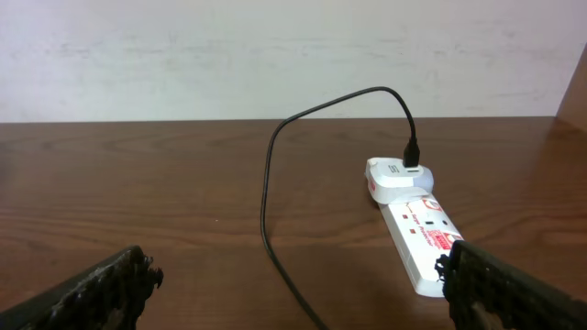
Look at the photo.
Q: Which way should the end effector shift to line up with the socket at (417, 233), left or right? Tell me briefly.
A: Right.
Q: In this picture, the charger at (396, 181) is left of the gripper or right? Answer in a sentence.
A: That's right.
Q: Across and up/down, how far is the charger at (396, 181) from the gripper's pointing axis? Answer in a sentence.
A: You'd move 119 mm to the right and 88 mm down.
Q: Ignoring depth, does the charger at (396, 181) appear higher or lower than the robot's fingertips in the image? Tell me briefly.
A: The charger at (396, 181) is higher in the image.
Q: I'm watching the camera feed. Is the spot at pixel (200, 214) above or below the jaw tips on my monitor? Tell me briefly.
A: The spot at pixel (200, 214) appears above the jaw tips in the photo.
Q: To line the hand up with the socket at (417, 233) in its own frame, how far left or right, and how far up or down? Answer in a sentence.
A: In the tool frame, pointing the fingers straight at the socket at (417, 233) calls for a shift of 127 mm to the right and 117 mm down.
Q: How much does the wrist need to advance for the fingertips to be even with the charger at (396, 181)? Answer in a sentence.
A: That'd be 227 mm.
